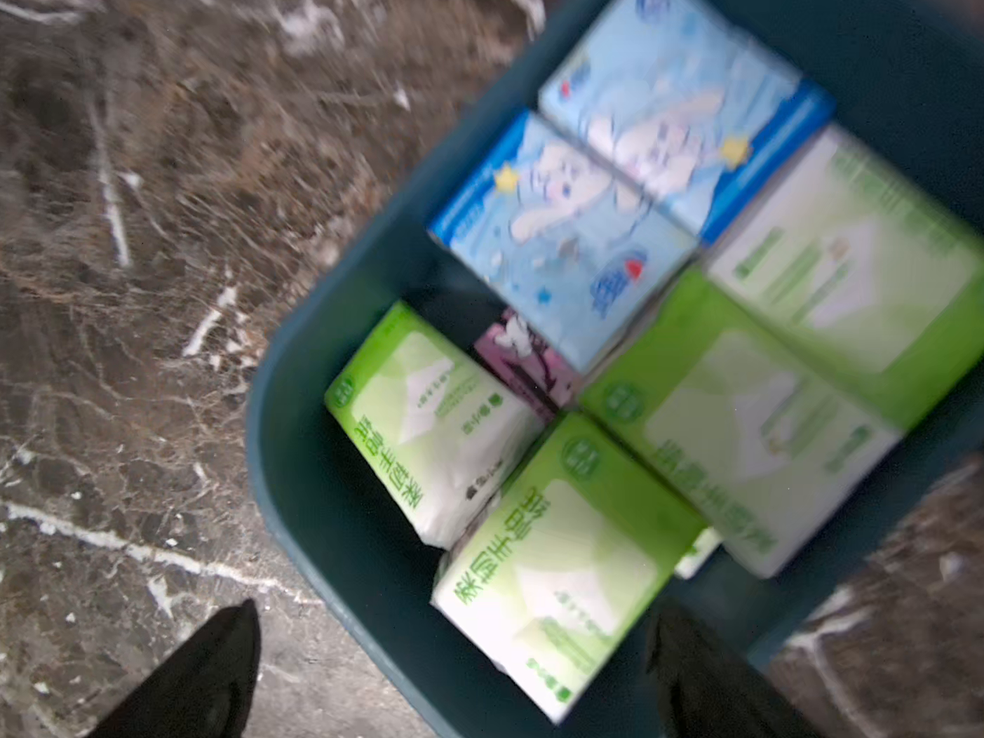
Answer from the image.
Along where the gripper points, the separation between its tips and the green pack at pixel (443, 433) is 66 mm.
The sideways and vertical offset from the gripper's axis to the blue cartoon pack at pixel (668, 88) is 68 mm right and 91 mm up.
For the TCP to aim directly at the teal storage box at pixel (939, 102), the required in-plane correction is 151 mm right and 88 mm up.
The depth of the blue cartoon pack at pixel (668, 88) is 150 mm.
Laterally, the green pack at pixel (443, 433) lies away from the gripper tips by 3 mm left.
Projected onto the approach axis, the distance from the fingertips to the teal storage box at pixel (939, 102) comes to 102 mm.
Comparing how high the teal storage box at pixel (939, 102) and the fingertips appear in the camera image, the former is higher.
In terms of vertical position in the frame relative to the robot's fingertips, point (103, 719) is further down.
